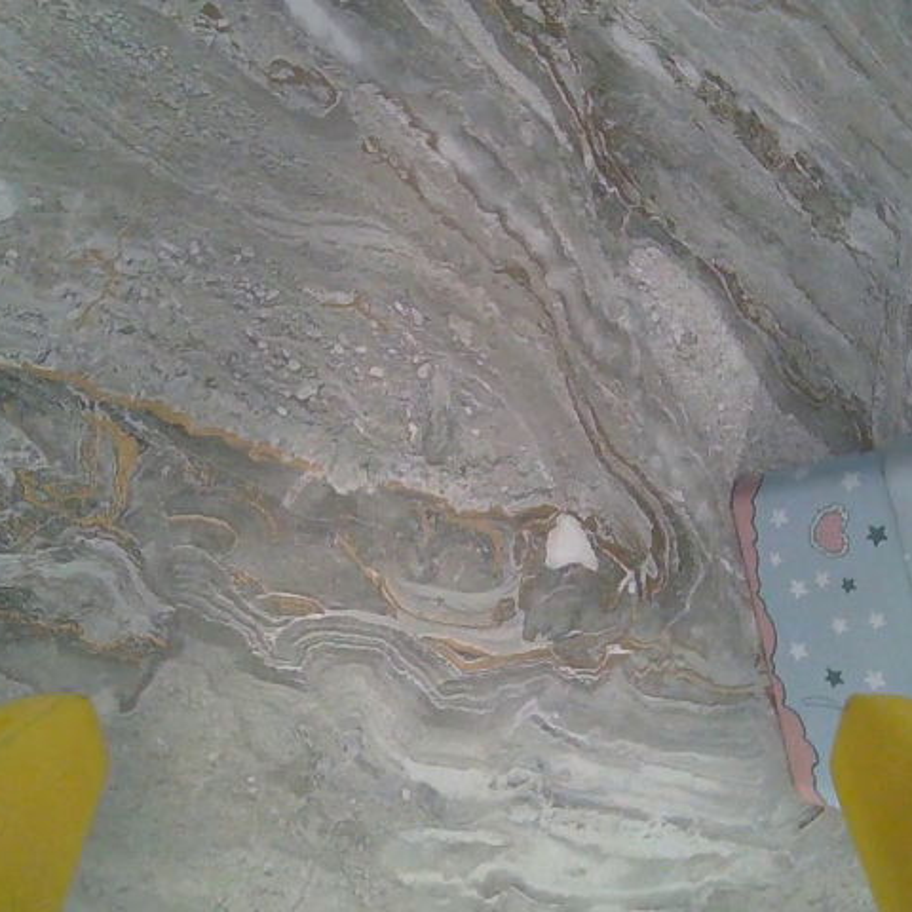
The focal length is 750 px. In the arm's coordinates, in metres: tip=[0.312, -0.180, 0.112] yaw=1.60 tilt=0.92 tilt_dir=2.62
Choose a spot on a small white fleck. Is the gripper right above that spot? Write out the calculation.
Small white fleck: pixel (570, 544)
Spot straight below the gripper: (229, 713)
Error right in the picture ≈ 0.104 m
Error up in the picture ≈ 0.049 m
Picture right, in the arm's axes = (cos(yaw), sin(yaw)) = (cos(1.60), sin(1.60)) = (-0.029, 1.000)
Picture up, in the arm's axes = (-sin(yaw), cos(yaw)) = (-1.000, -0.029)
Move = error right × picture right + error up × picture up = 0.104 × (-0.029, 1.000) + 0.049 × (-1.000, -0.029) = (-0.052, 0.103) m
New position = tip + move = (0.312, -0.180) + (-0.052, 0.103) = (0.260, -0.077) m
Distance to move = √((-0.052)² + 0.103²) = 0.115 m
Lined up (within 0.02 m)? 0.115 ≥ 0.02, so no
